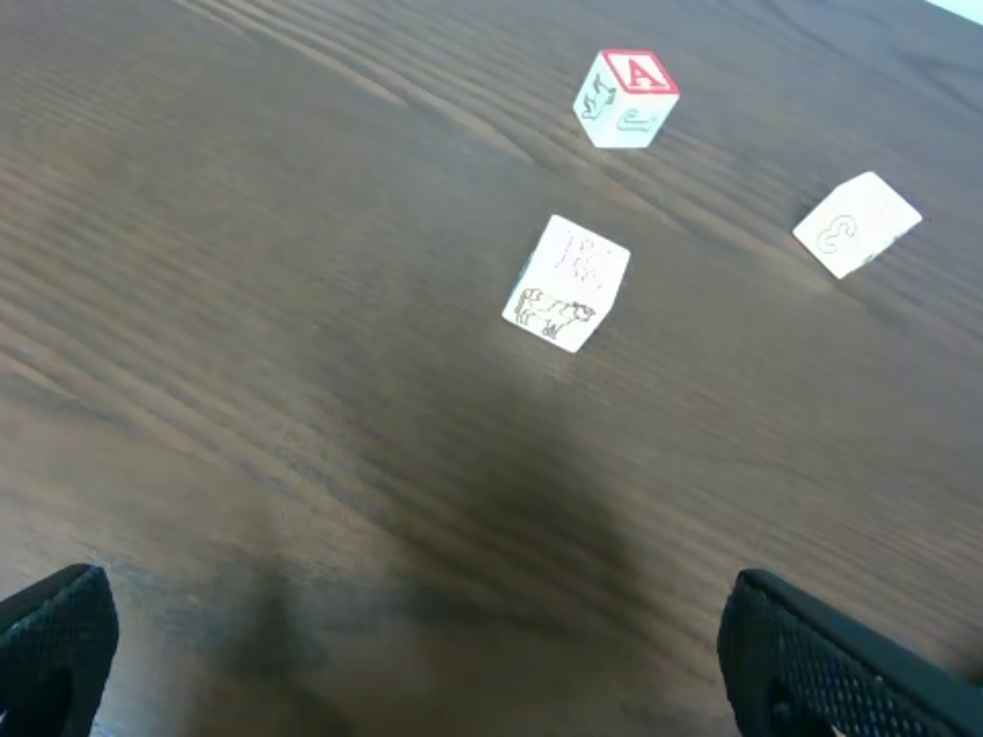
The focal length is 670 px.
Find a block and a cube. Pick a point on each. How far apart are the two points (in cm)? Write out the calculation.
Block: at (627, 95), depth ≈ 28.0 cm
Cube: at (865, 215), depth ≈ 27.9 cm
Gap in the image plane ≈ 11.3 cm
Depth gap = 28.0 - 27.9 = 0.1 cm
Total distance = sqrt(gap in the image plane^2 + depth gap^2) = sqrt(11.3^2 + 0.1^2) = 11.3 cm
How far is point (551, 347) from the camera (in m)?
0.24
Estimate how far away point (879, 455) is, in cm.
24.9
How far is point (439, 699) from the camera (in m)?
0.17
